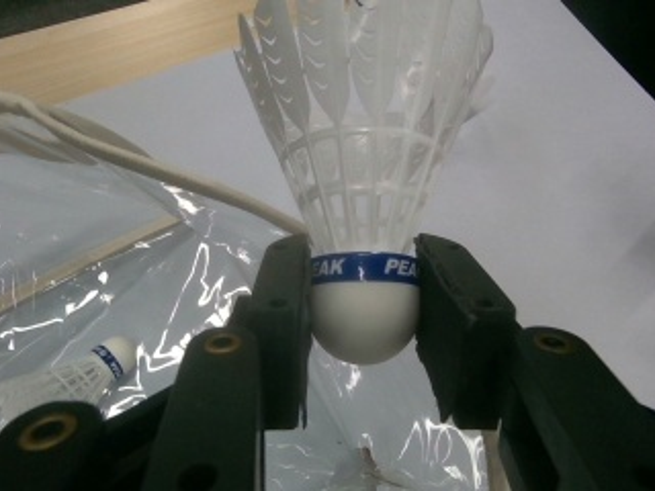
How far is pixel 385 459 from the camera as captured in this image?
0.324 meters

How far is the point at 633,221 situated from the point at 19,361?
0.572 meters

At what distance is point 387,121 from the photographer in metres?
0.087

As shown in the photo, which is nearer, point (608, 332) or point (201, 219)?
point (201, 219)

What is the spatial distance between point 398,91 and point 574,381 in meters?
0.059

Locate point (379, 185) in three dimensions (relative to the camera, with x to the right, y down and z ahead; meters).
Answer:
(0.010, -0.012, 0.090)

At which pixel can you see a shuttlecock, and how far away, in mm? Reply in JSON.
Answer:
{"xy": [361, 166], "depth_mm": 89}

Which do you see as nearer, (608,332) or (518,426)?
(518,426)

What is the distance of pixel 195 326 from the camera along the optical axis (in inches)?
12.79

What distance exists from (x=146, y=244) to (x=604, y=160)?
486 millimetres

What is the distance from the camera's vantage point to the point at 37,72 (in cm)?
38.2

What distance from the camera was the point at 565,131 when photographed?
499 millimetres

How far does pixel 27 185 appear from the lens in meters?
0.332

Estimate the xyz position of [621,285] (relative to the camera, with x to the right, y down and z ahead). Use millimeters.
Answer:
(290, 39, 440)

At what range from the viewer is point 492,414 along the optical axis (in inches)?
3.12

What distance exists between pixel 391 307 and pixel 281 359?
27 mm

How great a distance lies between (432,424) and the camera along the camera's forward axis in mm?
341

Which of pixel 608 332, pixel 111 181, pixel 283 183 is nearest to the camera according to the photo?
pixel 111 181
